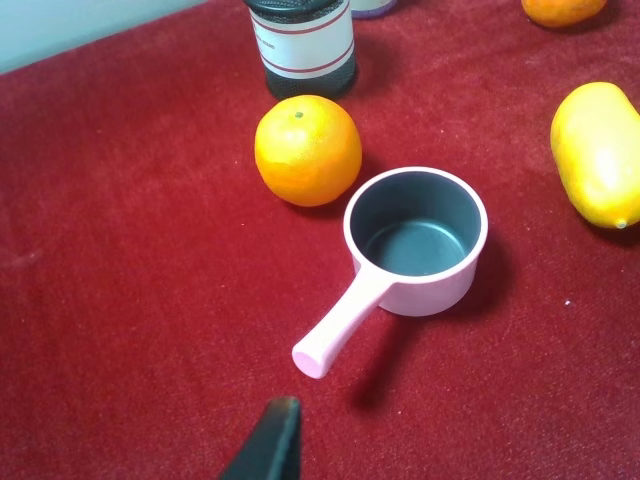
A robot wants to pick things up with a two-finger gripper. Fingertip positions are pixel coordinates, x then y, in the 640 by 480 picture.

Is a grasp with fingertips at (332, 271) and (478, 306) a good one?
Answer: Yes

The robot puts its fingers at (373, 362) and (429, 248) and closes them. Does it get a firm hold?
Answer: No

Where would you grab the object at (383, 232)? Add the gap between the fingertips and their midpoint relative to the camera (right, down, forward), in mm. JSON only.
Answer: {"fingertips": [[335, 256], [477, 296]], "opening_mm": 90, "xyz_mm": [48, 20, 370]}

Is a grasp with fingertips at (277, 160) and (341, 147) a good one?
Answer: No

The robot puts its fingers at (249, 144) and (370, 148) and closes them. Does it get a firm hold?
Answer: Yes

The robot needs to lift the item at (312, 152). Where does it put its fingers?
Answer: [[243, 163], [374, 142]]

